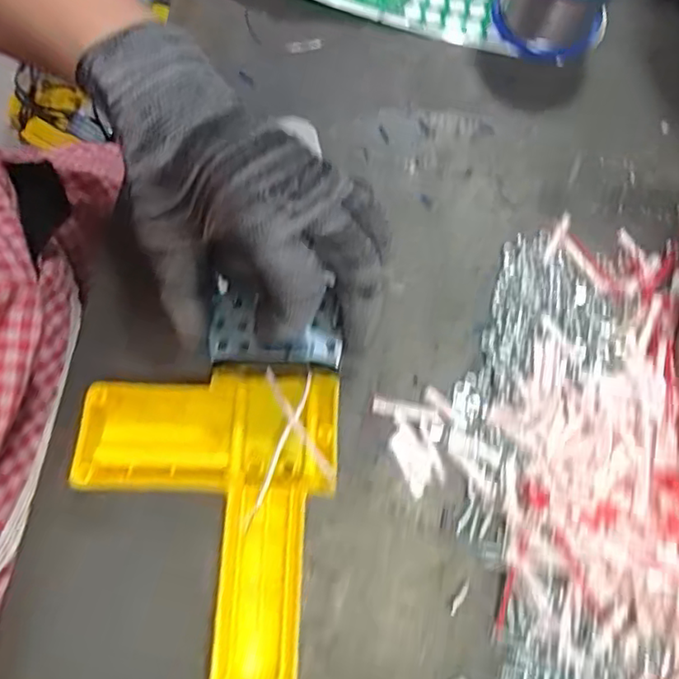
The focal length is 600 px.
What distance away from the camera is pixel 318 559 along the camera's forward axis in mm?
309

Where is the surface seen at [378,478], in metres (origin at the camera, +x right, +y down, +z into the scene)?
(0.019, 0.062, 0.311)

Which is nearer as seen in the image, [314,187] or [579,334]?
[314,187]

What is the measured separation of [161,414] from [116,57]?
17.0cm

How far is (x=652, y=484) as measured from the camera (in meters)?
0.286

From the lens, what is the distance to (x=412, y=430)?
311 millimetres

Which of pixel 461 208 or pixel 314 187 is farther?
pixel 461 208

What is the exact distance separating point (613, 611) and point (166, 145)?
0.273m

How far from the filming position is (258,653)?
0.893 feet

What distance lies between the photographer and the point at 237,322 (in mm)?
300

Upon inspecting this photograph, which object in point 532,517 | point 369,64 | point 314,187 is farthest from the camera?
point 369,64

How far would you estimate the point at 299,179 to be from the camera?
0.798 feet

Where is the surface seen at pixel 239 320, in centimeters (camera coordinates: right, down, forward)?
(-4.9, -1.3, 30.0)

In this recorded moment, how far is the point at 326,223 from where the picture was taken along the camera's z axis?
25.1 cm

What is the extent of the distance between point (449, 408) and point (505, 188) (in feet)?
0.407

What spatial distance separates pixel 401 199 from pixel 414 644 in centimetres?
21.3

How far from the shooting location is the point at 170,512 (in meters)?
0.320

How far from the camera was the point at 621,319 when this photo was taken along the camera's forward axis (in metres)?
0.308

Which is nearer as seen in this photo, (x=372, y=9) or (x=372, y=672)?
(x=372, y=672)

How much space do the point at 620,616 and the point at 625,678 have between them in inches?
0.94

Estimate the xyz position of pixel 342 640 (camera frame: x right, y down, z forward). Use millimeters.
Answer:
(2, 130, 306)

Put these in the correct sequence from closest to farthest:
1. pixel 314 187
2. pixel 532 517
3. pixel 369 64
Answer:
pixel 314 187 → pixel 532 517 → pixel 369 64

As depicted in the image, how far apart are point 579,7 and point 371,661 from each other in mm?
361
